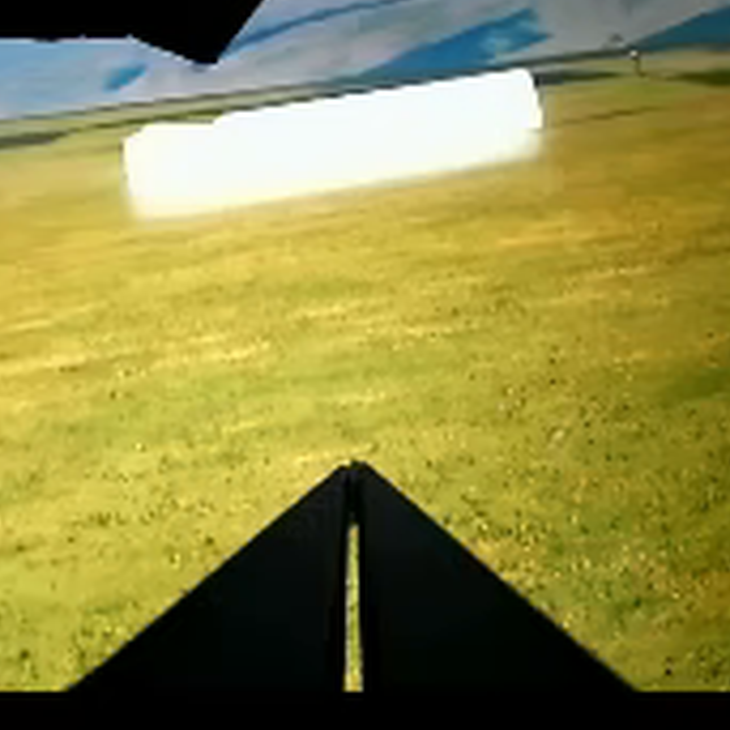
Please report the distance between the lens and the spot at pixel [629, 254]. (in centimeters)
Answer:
54.5 centimeters.
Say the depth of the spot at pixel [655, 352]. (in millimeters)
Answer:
533 millimeters.
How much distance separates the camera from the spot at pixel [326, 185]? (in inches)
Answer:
20.3 inches.
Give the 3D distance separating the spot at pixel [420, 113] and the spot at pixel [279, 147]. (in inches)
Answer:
3.0 inches.
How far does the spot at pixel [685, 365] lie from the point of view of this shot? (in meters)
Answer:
0.536 meters.
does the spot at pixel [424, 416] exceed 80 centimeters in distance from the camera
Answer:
No.
